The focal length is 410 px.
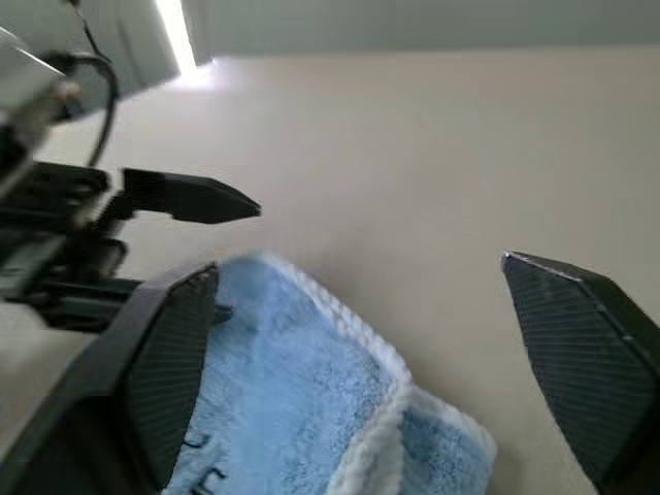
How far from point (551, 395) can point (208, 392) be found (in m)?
0.151

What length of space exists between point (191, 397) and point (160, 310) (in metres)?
0.023

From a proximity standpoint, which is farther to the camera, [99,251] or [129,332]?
[99,251]

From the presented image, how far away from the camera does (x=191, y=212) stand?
21.6 cm

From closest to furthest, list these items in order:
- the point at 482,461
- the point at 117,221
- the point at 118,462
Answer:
the point at 118,462
the point at 482,461
the point at 117,221

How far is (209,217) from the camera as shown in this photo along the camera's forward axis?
0.217 meters

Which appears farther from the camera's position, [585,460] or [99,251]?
[99,251]

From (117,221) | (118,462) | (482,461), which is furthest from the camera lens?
(117,221)

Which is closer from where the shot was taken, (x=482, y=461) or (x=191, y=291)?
(x=191, y=291)

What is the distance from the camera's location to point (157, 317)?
6.8 cm

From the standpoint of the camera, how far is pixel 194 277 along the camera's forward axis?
87mm

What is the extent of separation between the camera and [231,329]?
0.208 m

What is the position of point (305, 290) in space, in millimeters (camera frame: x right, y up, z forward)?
(-9, -22, 206)

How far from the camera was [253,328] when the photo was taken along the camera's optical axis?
0.206 m

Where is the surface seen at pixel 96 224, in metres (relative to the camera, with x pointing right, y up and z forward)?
(-0.110, 0.011, 0.195)

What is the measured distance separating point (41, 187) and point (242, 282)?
10.3cm

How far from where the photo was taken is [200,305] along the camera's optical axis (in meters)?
0.087

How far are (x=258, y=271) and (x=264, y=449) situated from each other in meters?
0.091

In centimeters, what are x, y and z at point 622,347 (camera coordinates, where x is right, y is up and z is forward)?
(4.7, -1.6, 6.3)

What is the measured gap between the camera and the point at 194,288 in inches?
3.31

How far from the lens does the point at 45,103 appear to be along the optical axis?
5.81 inches

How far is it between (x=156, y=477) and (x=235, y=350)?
13.5 cm

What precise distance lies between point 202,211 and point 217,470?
0.123 m
